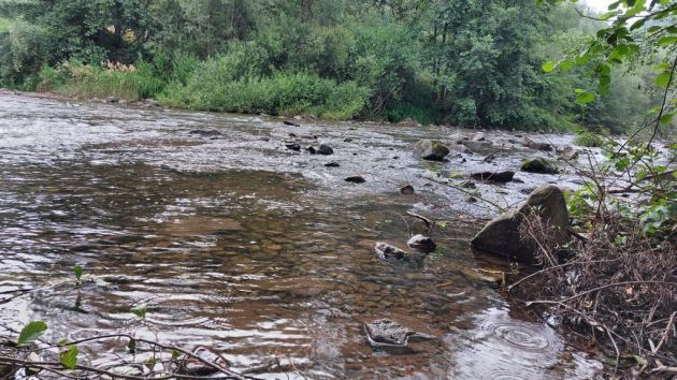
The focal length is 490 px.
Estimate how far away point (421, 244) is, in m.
4.531
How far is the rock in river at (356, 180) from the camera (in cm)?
763.5
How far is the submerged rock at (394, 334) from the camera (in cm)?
280.3
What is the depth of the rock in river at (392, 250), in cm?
422.3
